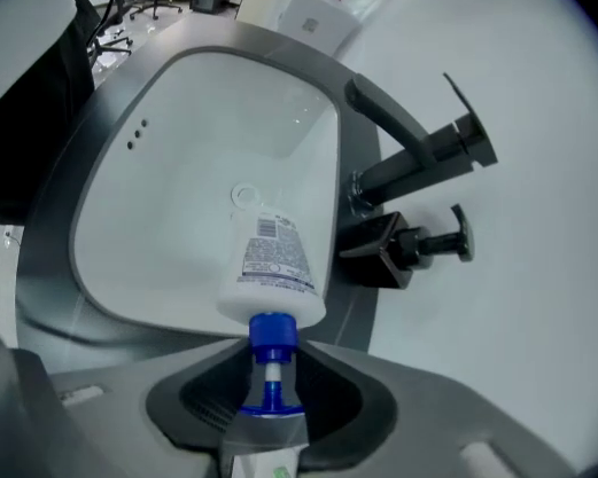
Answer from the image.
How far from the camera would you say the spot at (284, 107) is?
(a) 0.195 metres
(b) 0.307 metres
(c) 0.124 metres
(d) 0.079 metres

(b) 0.307 metres

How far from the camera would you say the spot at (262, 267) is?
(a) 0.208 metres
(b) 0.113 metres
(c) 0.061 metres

(b) 0.113 metres

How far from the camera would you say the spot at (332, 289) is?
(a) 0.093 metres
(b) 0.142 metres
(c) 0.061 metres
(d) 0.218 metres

(d) 0.218 metres

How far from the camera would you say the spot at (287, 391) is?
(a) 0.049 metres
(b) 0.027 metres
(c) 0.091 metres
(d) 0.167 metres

(d) 0.167 metres

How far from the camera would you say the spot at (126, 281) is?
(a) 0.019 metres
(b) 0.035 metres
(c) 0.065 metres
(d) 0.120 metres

(d) 0.120 metres

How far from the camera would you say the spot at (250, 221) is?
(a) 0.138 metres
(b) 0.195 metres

(a) 0.138 metres

